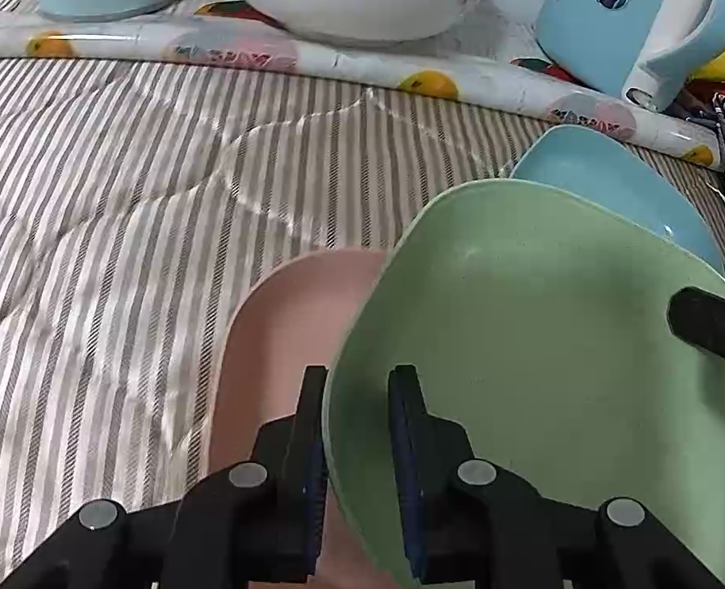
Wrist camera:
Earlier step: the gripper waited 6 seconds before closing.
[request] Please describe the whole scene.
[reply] A black gripper is at the edge of a light green dish, which overlaps a pink one and a blue one on a striped quilted cloth. Along the back is a long white roll with colourful printing, and behind it are parts of pale blue and white objects.
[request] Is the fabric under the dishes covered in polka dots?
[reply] No, it has stripes.
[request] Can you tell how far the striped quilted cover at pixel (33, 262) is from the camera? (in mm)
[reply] 181 millimeters.
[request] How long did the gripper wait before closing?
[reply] 6 seconds.
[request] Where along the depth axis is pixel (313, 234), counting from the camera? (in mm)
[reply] 220 millimeters.
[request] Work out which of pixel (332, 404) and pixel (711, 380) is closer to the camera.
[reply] Pixel (332, 404).
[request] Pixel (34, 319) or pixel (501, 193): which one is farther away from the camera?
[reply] Pixel (34, 319).
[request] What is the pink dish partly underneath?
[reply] The green dish.
